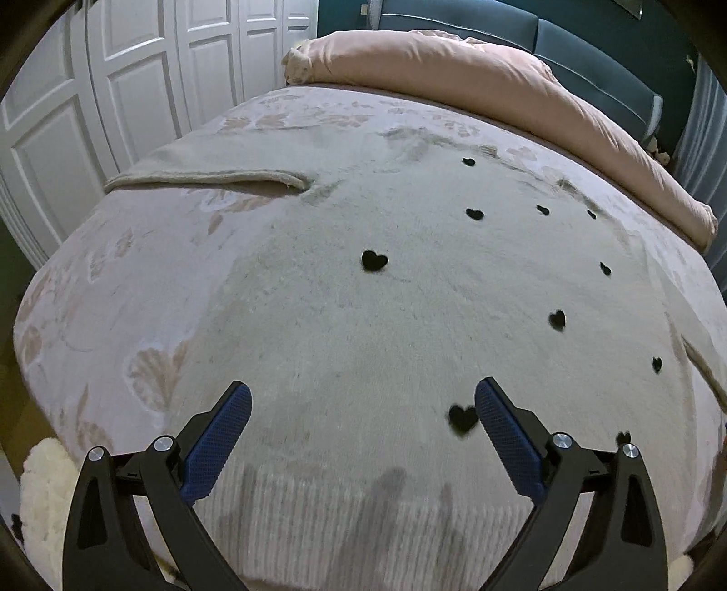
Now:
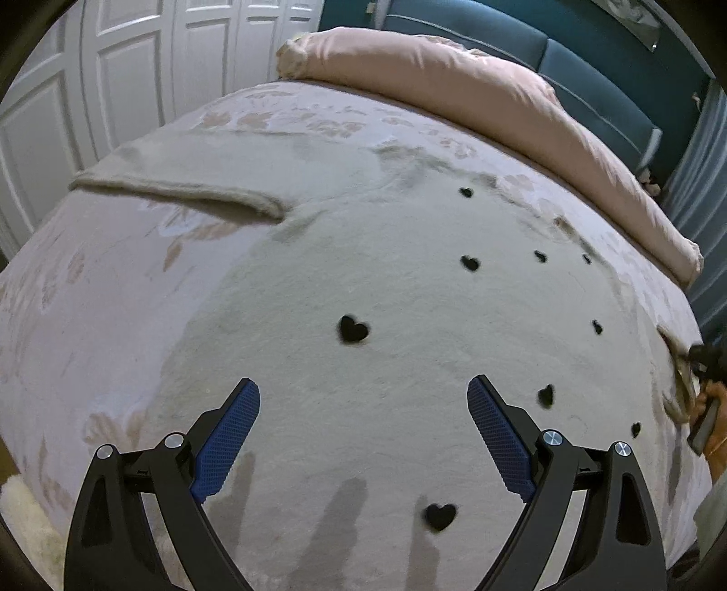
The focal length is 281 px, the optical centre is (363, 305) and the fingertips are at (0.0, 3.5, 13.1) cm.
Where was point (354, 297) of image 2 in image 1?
[372, 239]
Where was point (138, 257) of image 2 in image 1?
[183, 229]
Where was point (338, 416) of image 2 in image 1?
[364, 326]
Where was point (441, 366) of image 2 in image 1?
[453, 288]
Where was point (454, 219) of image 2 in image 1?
[459, 182]
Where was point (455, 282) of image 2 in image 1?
[462, 228]
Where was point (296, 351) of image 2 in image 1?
[326, 278]
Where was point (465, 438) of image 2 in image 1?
[481, 348]
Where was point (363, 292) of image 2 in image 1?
[380, 236]
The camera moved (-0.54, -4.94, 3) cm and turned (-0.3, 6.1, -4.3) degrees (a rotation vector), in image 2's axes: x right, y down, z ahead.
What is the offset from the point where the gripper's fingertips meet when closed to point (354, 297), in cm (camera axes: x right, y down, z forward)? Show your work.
Same point in image 1: (372, 239)
Lens distortion: small
Without the rotation = (372, 239) rotated by (0.3, -6.1, 4.3) degrees = (347, 237)
Disparity in y = 237 - 297 = -60 px
Pixels from centre = 237 - 305 = -68 px
Depth = (focal length × move down - pixels from centre × move ahead) / disparity = (281 × (-4.94) - (-68) × 3) / (-60) = (-1388.14 - (-204)) / (-60) = -1184.14 / (-60) = 19.7 cm
Right of the camera = (x - centre x) × depth / focal length = (354 - 363) × 19.7 / 281 = -0.6 cm
Down from the camera = (y - centre y) × depth / focal length = (297 - 305) × 19.7 / 281 = -0.6 cm
From the fingertips = (right, down, depth) - fingertips = (-0.6, -0.6, 19.7) - (0.0, 3.5, 13.1) = (-0.6, -4.1, 6.6) cm
Between the fingers? no
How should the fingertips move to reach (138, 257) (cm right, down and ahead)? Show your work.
Same point in image 1: (183, 229)
Lens distortion: too large to triangulate
Depth by eye ≈ 16.7 cm
Right of the camera ≈ -17.9 cm
Down from the camera ≈ -3.7 cm
From the fingertips = (right, down, depth) - fingertips = (-17.9, -3.7, 16.7) - (0.0, 3.5, 13.1) = (-17.9, -7.2, 3.6) cm
Between the fingers? no
